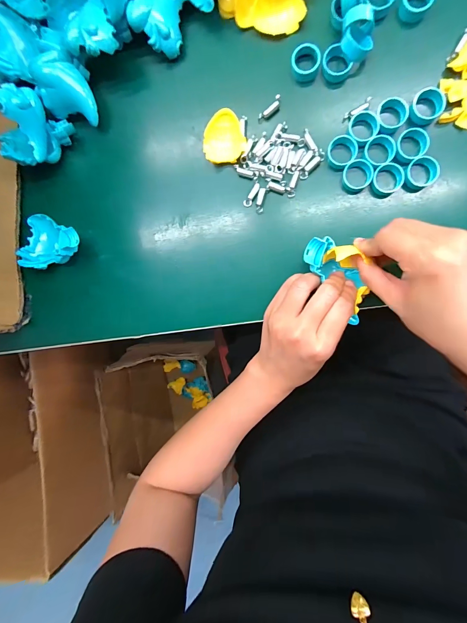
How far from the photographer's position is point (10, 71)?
0.927ft

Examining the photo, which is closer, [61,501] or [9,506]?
[61,501]

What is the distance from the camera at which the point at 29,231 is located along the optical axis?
0.319 metres

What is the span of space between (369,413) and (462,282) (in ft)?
0.716

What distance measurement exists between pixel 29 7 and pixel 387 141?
38.3 cm

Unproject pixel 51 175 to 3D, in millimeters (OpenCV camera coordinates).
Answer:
(-189, -147, 317)

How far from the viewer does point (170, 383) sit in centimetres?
105.4

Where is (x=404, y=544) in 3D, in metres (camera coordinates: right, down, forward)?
(0.139, 0.186, 0.224)

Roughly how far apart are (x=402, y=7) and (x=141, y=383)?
3.160 ft

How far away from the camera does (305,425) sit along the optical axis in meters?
0.341

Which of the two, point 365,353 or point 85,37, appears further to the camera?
point 365,353

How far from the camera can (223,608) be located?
215 millimetres

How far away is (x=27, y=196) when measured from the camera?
1.059ft

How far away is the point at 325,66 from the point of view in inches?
9.28

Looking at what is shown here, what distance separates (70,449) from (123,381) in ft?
0.649

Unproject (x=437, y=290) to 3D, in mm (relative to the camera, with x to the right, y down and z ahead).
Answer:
(130, -14, 167)

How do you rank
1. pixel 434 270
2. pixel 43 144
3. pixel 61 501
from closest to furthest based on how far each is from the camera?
pixel 434 270, pixel 43 144, pixel 61 501

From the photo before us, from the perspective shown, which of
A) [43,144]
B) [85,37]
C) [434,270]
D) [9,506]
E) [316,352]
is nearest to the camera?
[434,270]

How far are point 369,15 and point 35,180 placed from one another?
13.88 inches

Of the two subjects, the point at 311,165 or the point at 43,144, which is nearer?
the point at 311,165

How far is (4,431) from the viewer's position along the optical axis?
101.1cm

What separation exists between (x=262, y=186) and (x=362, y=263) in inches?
4.73

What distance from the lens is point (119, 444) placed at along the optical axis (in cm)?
75.0
